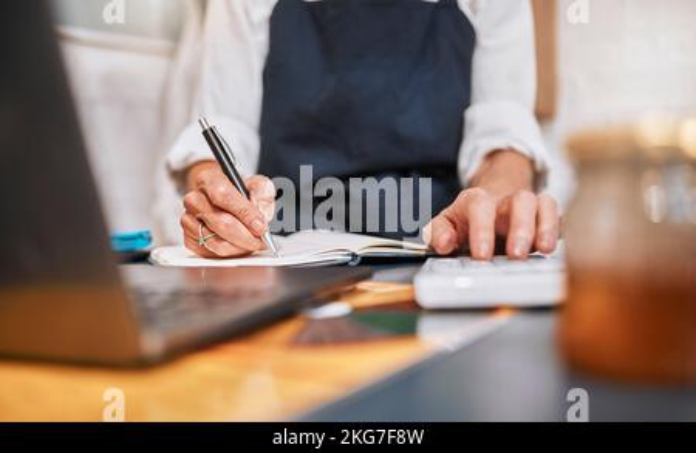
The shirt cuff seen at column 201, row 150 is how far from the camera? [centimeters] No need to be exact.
110 cm

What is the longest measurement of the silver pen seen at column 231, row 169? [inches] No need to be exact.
6 in

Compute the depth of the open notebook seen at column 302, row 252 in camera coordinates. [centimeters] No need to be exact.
84 cm

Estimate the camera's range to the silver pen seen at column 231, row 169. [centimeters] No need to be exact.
89 cm

